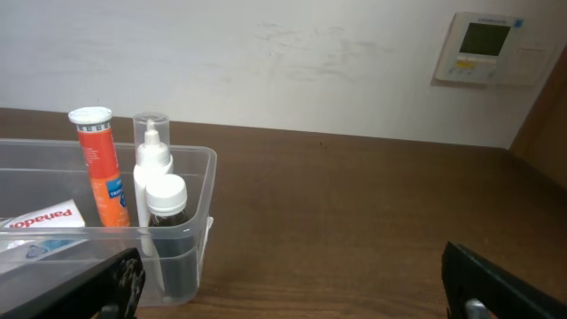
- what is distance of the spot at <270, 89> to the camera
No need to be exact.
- 585 mm
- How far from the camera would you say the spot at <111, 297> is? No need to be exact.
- 76 mm
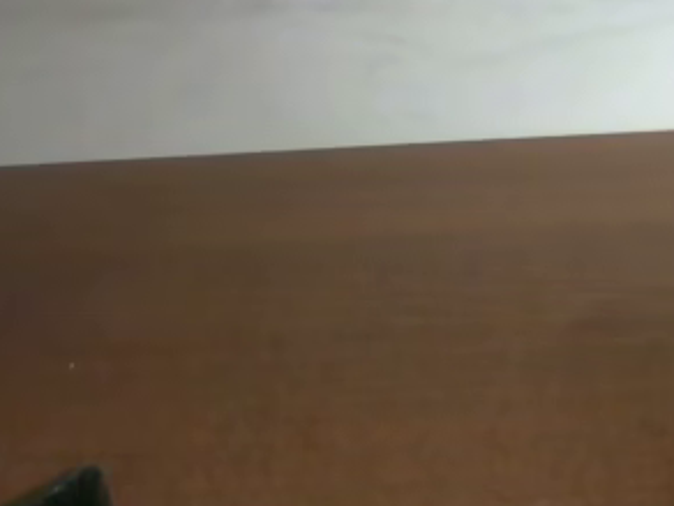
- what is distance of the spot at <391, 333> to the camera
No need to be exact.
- 407 mm
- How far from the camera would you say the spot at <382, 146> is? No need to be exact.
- 628 mm
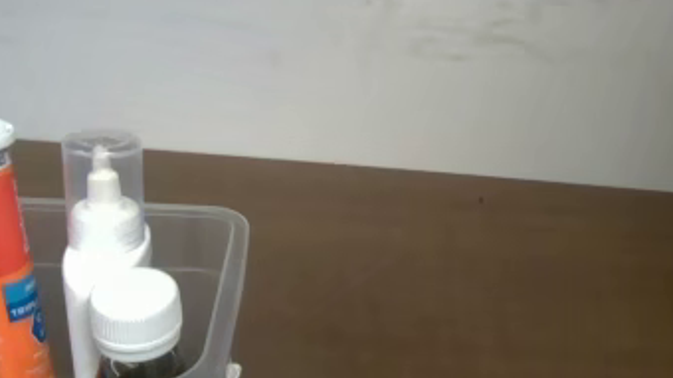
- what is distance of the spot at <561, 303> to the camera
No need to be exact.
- 429 mm
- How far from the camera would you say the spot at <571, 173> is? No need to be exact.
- 616 mm
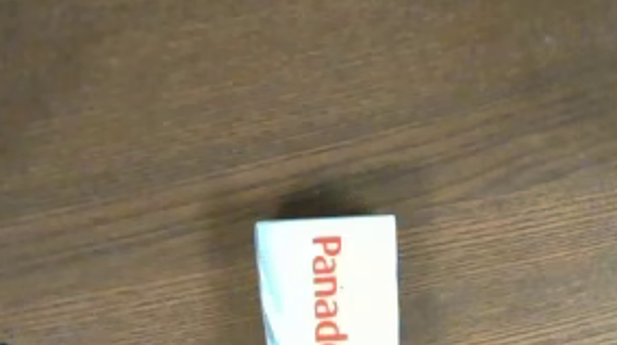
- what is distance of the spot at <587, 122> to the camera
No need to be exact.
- 282 mm
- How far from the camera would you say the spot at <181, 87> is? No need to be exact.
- 298 mm
